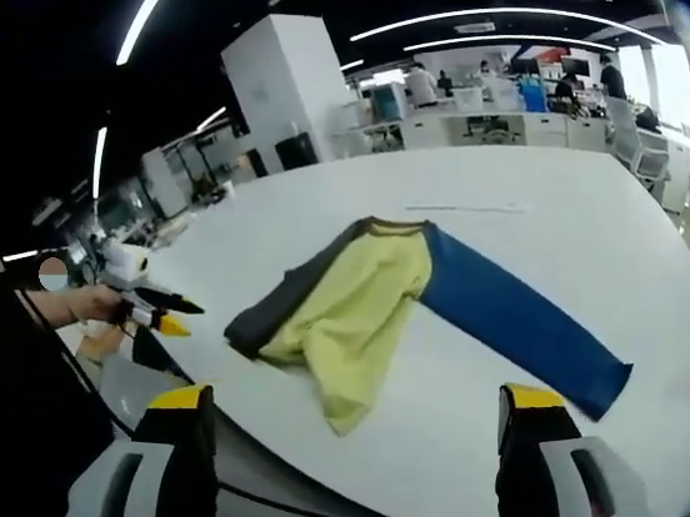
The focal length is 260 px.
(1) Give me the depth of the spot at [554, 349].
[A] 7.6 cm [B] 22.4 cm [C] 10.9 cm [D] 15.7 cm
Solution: B
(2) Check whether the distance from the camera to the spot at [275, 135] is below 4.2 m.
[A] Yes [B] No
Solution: A
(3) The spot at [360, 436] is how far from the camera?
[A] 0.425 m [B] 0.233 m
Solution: B
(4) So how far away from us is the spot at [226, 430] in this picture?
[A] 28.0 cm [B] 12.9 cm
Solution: A
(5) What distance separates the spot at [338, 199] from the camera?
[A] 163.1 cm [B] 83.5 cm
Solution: B
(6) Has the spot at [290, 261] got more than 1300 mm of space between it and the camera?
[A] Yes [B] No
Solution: B
